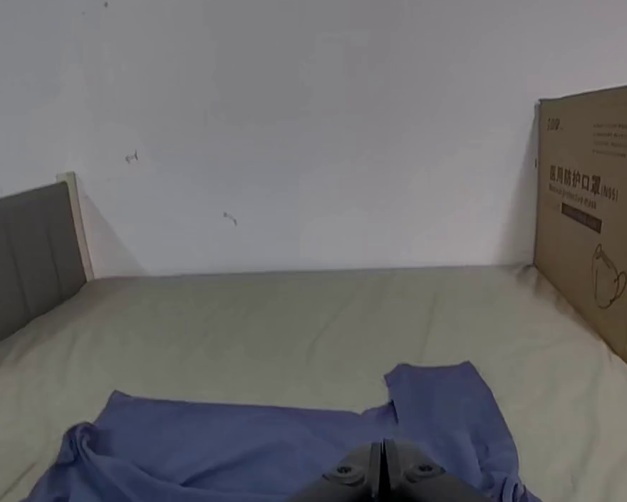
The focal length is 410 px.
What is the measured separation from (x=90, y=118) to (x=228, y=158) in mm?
547

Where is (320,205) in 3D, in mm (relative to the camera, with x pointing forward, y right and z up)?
(1174, 20, 131)

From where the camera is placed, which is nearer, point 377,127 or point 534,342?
point 534,342

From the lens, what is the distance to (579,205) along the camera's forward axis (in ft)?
2.51

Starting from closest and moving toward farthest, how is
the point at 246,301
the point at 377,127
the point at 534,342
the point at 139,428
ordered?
the point at 139,428
the point at 534,342
the point at 246,301
the point at 377,127

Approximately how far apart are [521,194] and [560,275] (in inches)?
11.36

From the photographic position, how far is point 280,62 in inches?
42.51

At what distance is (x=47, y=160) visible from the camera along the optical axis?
4.254ft

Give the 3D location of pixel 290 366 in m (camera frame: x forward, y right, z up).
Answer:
(0.688, -0.044, -0.200)

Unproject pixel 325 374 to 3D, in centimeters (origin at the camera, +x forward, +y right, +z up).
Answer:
(65.4, 1.6, -20.3)

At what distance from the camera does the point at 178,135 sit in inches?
46.86

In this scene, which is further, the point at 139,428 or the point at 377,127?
the point at 377,127

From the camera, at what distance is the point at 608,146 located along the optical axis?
2.044 ft

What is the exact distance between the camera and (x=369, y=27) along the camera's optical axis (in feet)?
3.31

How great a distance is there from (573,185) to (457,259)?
1.405ft

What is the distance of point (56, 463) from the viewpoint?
46.0 cm

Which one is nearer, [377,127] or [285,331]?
[285,331]

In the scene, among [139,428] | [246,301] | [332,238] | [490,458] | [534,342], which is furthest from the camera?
[332,238]

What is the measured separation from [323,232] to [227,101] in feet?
1.58

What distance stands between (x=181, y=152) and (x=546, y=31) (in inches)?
44.70

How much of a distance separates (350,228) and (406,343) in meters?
0.51

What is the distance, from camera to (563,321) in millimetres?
721

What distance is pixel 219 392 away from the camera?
2.066 feet
